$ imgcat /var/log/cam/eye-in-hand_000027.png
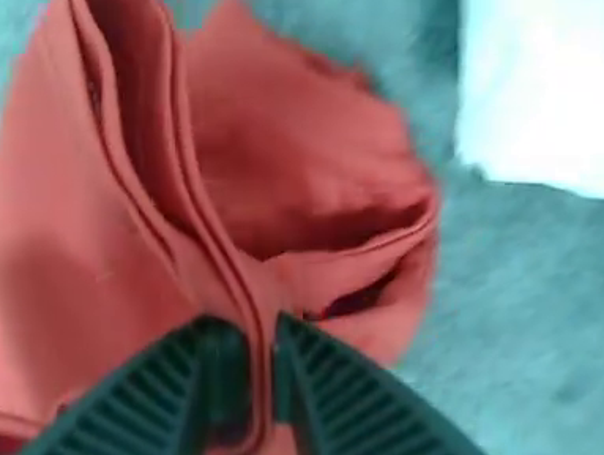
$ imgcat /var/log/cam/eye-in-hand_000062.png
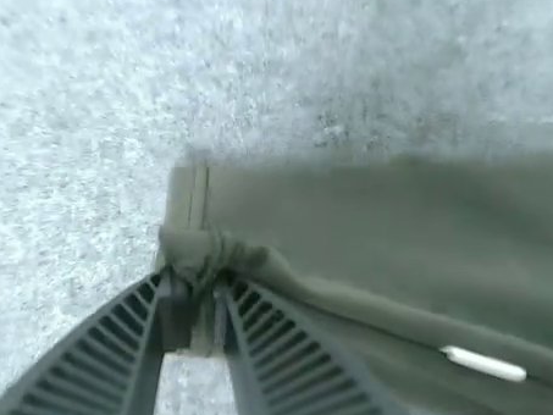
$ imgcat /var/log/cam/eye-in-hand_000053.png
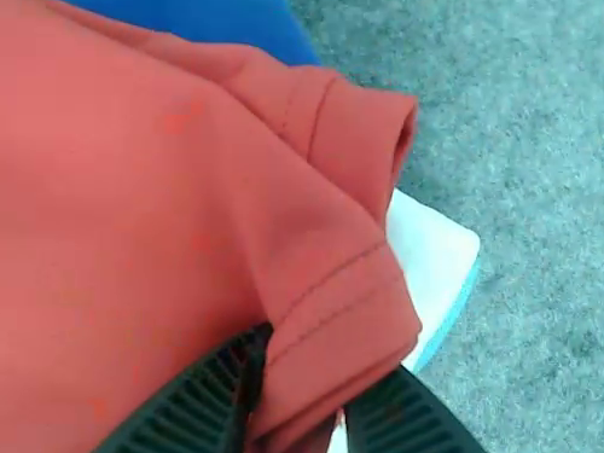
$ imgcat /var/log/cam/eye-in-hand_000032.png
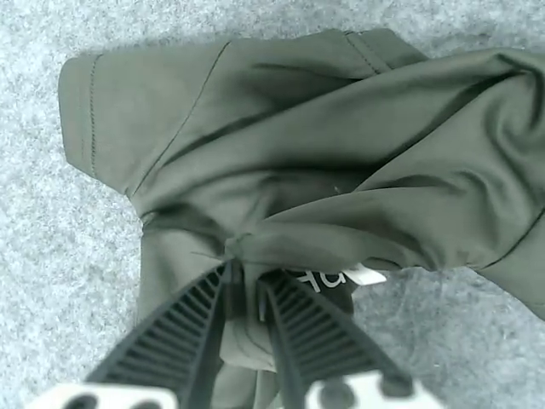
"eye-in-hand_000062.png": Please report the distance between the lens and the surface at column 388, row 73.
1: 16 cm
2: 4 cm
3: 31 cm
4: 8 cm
3
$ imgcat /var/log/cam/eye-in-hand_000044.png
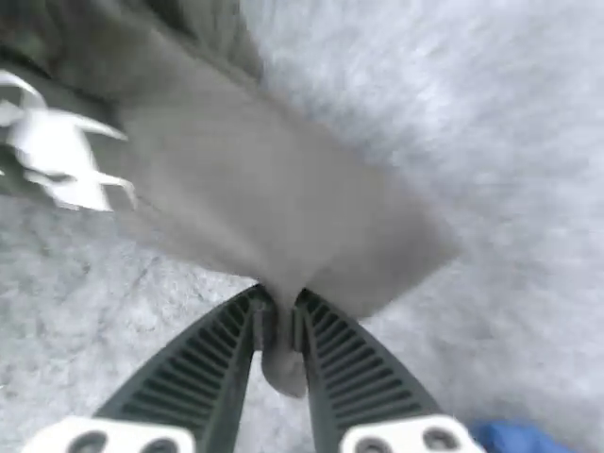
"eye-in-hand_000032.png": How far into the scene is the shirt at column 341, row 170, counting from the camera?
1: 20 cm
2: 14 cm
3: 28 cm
1
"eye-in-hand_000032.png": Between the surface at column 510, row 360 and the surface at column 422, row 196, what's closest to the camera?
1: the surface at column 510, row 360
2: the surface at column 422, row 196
2
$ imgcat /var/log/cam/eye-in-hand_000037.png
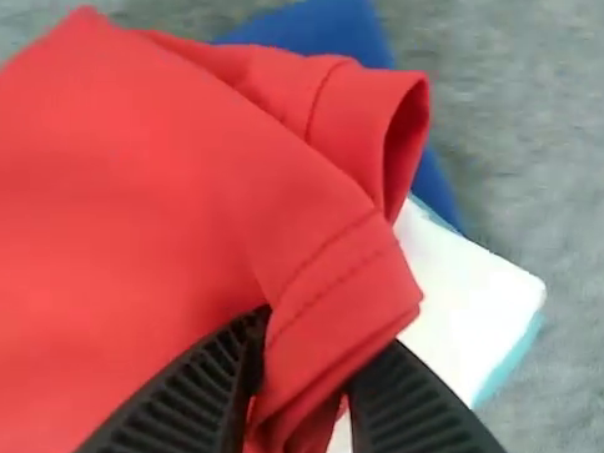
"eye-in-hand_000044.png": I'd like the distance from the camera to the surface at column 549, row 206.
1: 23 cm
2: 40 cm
1
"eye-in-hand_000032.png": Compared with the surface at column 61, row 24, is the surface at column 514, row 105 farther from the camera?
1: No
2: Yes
1
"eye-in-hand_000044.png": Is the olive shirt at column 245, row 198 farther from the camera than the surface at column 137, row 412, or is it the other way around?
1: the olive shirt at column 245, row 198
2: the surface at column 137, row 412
1
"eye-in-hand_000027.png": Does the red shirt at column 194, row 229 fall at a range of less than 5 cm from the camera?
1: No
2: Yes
1
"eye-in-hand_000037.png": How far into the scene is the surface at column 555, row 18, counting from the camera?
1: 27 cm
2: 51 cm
1
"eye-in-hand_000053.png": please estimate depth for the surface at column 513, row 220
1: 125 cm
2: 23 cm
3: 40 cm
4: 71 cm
2
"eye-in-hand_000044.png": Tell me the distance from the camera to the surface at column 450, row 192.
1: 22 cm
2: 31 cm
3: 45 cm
1
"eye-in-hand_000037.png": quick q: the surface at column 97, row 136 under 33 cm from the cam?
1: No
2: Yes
2
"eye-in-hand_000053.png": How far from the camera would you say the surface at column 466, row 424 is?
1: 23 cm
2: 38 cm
1
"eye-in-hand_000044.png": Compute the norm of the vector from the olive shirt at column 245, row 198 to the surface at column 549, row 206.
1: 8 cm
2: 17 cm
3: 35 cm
2
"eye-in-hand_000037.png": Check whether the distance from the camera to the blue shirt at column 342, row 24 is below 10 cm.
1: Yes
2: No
2
